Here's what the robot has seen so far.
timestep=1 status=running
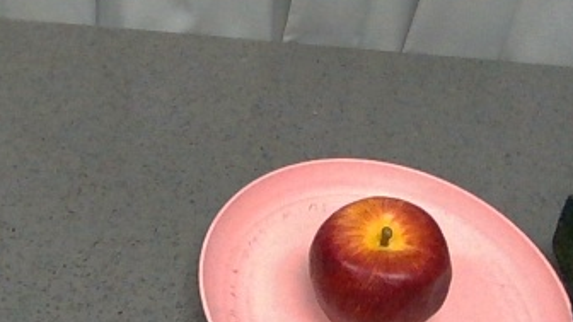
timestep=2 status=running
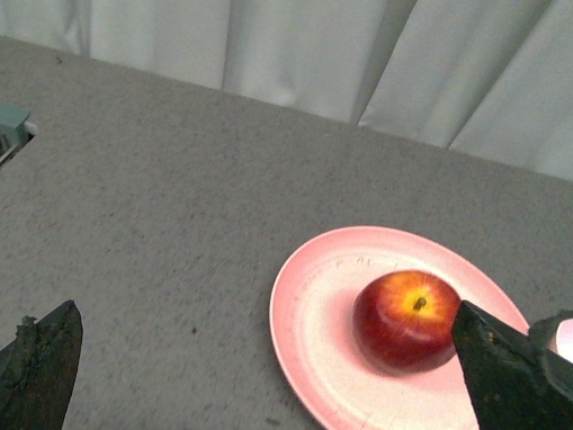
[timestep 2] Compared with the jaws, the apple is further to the right in the image.
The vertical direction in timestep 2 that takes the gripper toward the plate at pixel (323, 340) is down.
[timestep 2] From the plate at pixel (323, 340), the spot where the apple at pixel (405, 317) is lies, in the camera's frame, 4.6 centimeters right, 2.9 centimeters up and 5.6 centimeters back.
